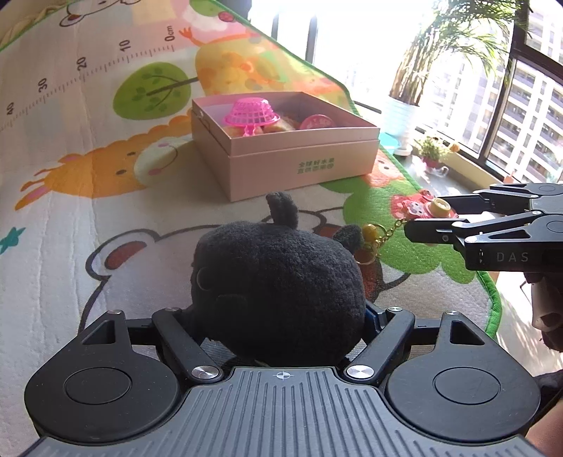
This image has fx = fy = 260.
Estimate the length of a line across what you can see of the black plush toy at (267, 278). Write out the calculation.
Physical size ≈ 6.8 cm
Edge pixels: (192, 273), (362, 285)
Size in pixels = √((362 - 192)² + (285 - 273)²) = 170 px
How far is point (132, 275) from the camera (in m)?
0.184
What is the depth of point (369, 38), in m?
1.884
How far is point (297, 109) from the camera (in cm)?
42.4
